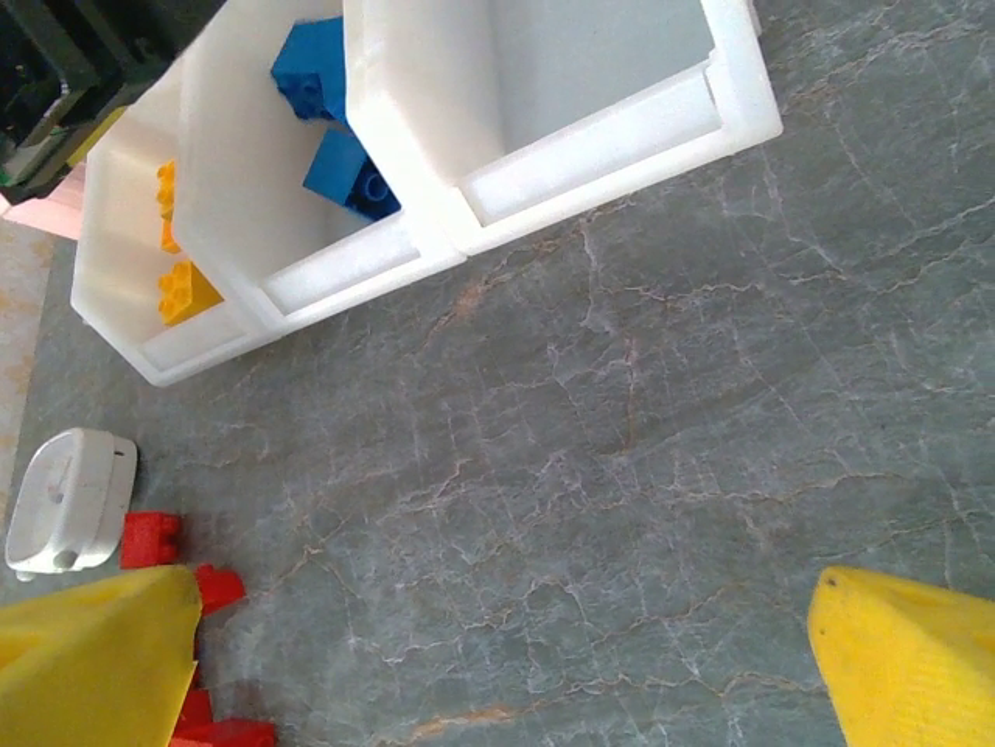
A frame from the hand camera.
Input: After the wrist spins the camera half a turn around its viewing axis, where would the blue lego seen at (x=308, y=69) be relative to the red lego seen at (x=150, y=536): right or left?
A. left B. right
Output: A
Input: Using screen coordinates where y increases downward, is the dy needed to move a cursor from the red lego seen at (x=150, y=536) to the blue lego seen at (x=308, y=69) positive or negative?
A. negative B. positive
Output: A
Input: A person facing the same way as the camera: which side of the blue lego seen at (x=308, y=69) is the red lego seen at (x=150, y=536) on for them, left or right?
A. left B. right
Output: A
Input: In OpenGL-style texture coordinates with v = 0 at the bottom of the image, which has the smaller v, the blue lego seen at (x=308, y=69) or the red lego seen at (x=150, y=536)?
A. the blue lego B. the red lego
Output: B
